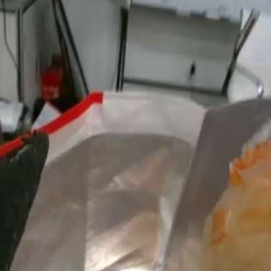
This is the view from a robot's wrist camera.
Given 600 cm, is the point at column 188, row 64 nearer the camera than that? Yep
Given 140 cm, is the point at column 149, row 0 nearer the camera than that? Nope
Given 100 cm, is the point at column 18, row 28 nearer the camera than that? Nope
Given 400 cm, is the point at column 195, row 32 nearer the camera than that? Yep
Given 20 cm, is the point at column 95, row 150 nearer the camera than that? Nope
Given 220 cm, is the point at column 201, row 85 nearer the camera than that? Nope
